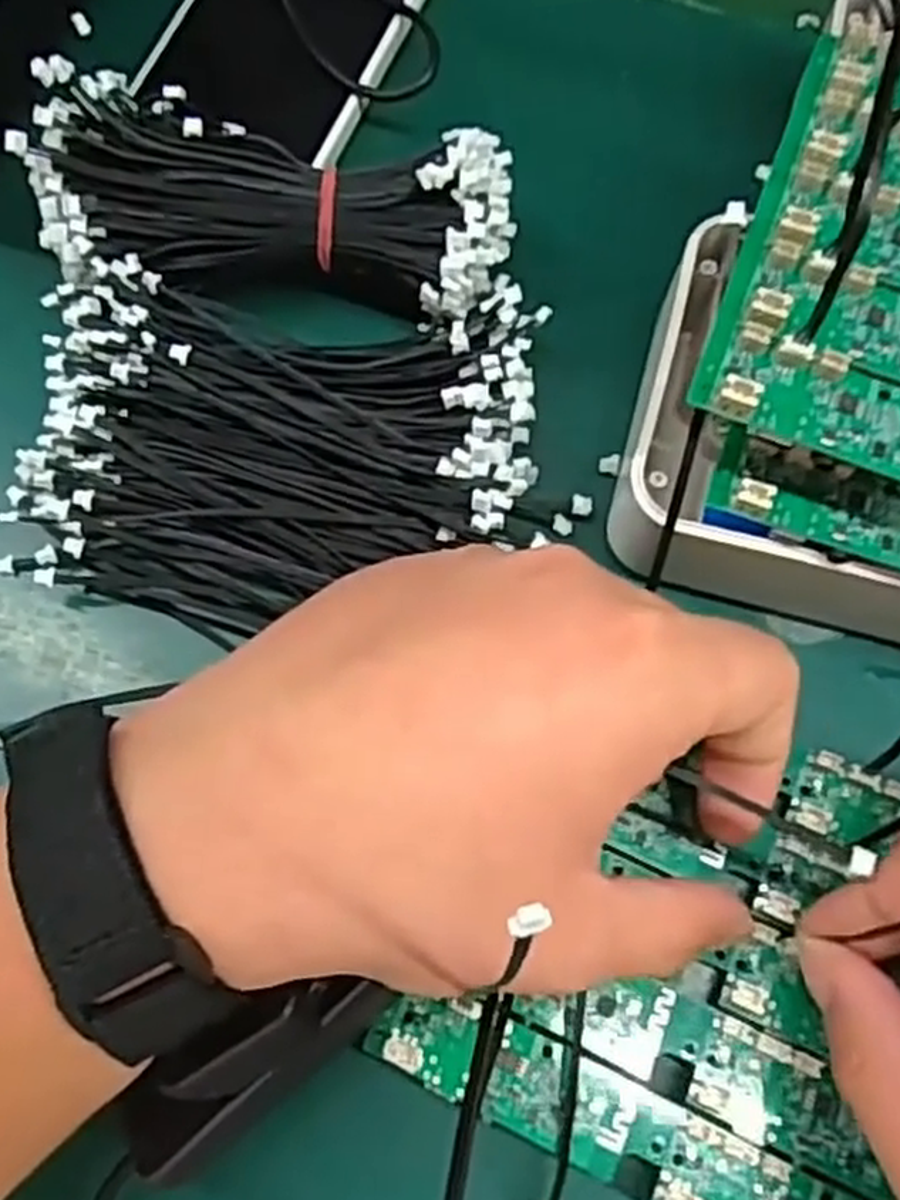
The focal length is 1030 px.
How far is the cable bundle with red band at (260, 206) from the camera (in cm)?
30.1
